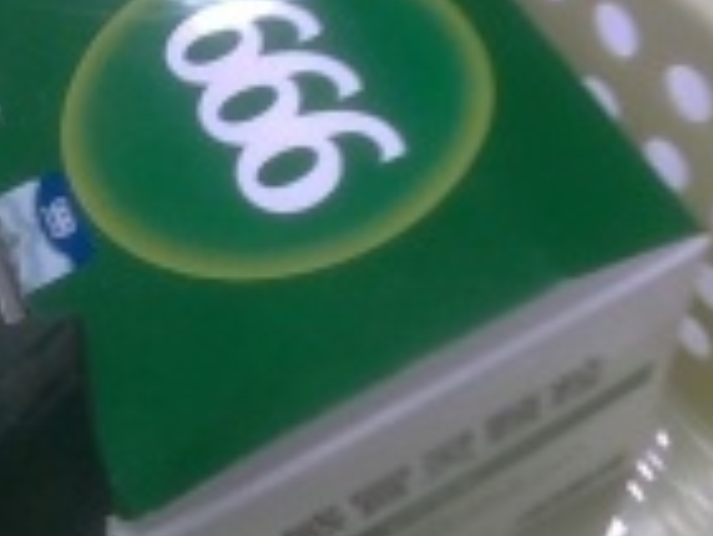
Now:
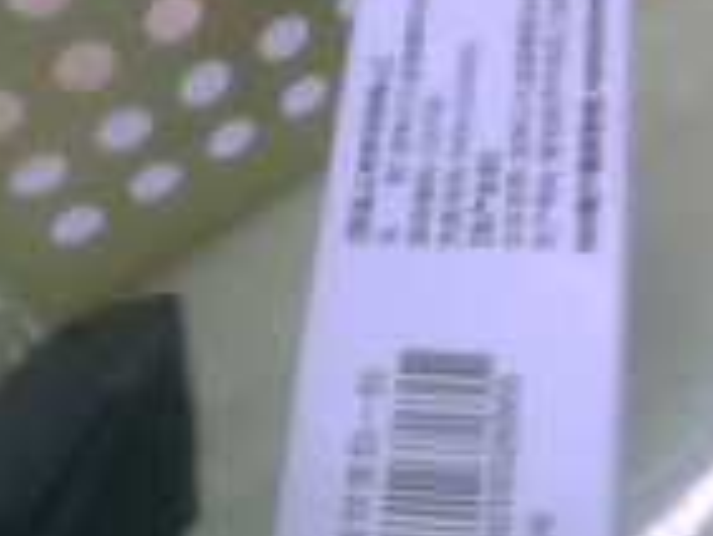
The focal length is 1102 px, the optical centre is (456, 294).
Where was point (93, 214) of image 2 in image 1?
out of view
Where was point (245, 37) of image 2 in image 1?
out of view
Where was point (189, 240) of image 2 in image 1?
out of view
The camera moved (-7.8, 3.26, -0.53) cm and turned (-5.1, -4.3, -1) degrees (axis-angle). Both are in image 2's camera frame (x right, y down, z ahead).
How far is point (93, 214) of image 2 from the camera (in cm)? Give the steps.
Same point in image 1: out of view, so can't triangulate
Estimated depth ≈ 19.1 cm
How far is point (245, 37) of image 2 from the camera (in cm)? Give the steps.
Same point in image 1: out of view, so can't triangulate
Estimated depth ≈ 18.1 cm
